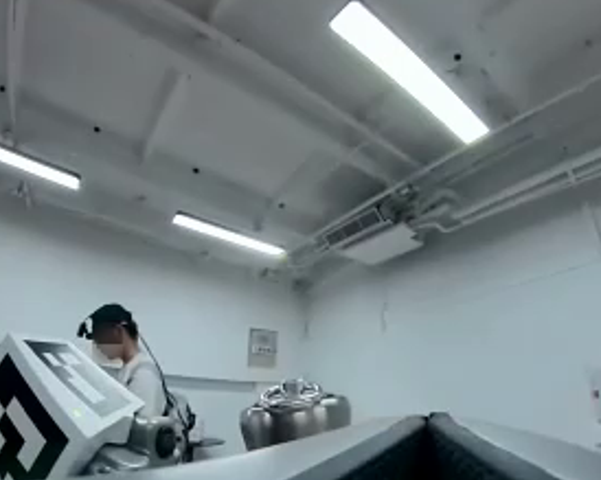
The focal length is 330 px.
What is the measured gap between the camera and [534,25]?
5.940 feet

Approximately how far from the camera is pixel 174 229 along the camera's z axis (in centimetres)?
439.4

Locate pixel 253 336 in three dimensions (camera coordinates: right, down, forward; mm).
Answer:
(-704, 1343, 4821)

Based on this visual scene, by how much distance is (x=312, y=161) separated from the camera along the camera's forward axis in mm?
3385

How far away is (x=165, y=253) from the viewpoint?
4592mm

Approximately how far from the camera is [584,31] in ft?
5.538

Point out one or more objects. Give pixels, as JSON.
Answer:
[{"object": "lid", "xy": [290, 400]}]

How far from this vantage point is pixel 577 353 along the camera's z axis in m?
1.794

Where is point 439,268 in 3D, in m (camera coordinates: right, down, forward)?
(1.430, 0.301, 3.256)

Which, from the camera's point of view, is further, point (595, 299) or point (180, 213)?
point (180, 213)

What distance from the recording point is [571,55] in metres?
1.892

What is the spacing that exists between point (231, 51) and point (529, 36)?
2.245 metres

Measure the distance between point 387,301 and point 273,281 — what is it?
1989mm

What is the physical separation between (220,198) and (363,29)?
272.7 cm

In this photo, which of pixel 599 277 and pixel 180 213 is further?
pixel 180 213

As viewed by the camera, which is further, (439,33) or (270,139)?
(270,139)

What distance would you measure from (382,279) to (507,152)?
7.078ft

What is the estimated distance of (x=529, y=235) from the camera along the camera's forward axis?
2.445 m
